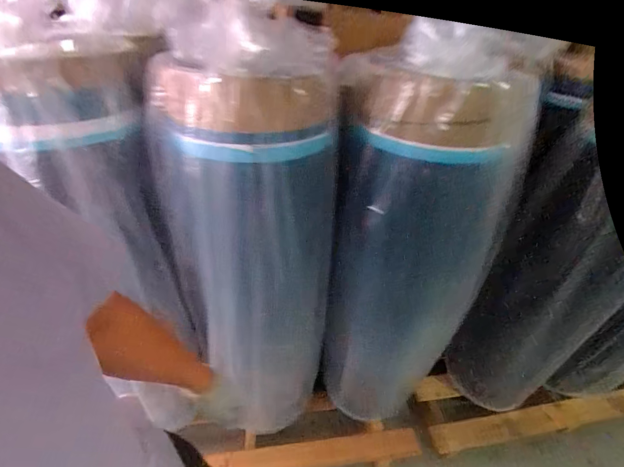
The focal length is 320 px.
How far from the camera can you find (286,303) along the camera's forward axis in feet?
2.63

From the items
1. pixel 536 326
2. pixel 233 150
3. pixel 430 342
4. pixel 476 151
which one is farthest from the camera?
pixel 536 326

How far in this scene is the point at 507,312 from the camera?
115.1cm

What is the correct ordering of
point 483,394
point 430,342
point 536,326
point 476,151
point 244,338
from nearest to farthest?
point 476,151 → point 244,338 → point 430,342 → point 536,326 → point 483,394

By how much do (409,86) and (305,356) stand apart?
726mm

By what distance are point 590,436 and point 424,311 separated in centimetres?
114.9

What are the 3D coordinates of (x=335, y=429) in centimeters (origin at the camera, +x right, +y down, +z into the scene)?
(8.8, 74.3, 120.0)

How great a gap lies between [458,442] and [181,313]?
110.8 centimetres

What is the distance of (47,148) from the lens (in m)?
0.51

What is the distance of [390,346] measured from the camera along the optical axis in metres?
1.05

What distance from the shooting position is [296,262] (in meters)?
0.73

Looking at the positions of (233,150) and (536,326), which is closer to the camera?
(233,150)

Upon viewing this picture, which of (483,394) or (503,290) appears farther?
(483,394)

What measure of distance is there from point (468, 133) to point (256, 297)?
0.58 meters

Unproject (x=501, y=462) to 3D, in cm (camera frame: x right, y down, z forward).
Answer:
(69.2, 83.7, 115.5)

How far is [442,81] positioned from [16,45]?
0.66 m

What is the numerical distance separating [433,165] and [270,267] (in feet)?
1.33

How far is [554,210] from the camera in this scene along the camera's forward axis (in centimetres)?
98.1

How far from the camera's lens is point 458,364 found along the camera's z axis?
128.4cm

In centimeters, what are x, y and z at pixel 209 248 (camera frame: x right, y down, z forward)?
(-22.1, 3.1, 68.1)

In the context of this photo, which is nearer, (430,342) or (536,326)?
(430,342)

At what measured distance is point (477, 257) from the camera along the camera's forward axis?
811mm

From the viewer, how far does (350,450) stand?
108.9cm
